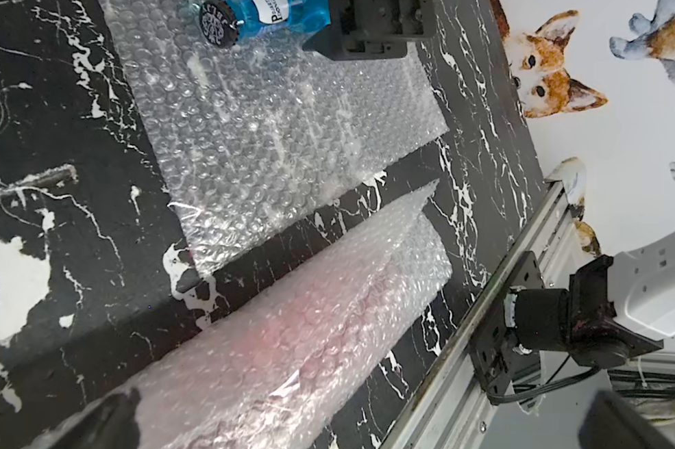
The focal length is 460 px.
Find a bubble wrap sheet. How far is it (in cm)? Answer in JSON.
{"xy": [244, 393], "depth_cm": 20.8}
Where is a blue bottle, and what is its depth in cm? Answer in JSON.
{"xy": [271, 8], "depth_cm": 27.2}
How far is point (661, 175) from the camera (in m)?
0.687
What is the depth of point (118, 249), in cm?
23.5
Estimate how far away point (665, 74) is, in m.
0.647
